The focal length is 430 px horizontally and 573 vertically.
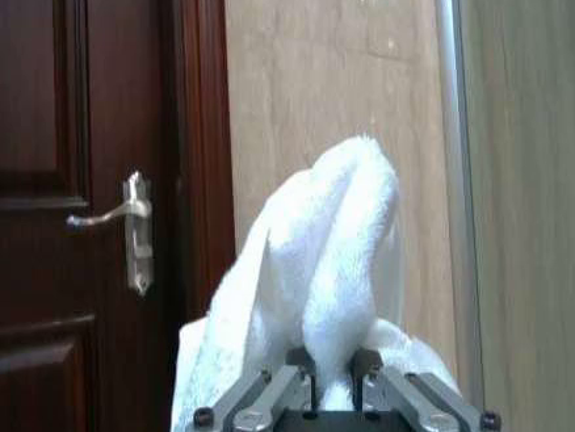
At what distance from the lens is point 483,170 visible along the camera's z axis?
0.866 metres

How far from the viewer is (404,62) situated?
2.861 ft

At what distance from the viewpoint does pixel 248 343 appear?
7.99 inches

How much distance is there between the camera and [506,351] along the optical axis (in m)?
0.818

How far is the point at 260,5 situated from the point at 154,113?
22.6 cm

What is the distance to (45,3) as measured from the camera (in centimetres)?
67.3

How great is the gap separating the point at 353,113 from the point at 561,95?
14.39 inches

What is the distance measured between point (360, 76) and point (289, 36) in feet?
0.505

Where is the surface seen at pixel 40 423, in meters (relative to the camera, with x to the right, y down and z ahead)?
(-0.363, 0.228, 0.644)

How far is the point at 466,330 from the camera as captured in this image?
2.836 feet

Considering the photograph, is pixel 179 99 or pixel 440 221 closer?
pixel 179 99

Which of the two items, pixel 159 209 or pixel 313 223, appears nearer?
pixel 313 223

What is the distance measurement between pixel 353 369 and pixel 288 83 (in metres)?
0.594

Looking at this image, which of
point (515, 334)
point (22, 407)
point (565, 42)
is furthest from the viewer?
point (515, 334)

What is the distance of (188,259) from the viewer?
66.9 cm

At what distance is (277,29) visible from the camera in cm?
75.0

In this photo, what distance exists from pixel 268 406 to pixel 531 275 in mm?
774

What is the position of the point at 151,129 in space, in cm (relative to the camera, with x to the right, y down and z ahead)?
(-22.7, -10.8, 72.9)

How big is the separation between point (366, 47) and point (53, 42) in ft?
1.763

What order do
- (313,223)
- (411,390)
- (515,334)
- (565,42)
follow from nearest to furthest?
(411,390) < (313,223) < (565,42) < (515,334)

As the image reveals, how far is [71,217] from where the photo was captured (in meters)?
0.670

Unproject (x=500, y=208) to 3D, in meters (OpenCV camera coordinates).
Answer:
(0.425, -0.012, 0.835)
